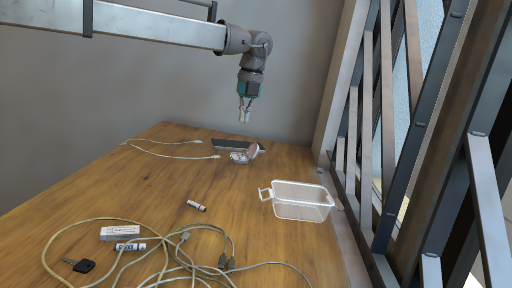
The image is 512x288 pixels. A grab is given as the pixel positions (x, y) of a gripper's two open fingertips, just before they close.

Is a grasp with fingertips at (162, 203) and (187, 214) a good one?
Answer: No

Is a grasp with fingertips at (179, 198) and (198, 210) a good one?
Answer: No

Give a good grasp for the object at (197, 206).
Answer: [[183, 202], [208, 213]]

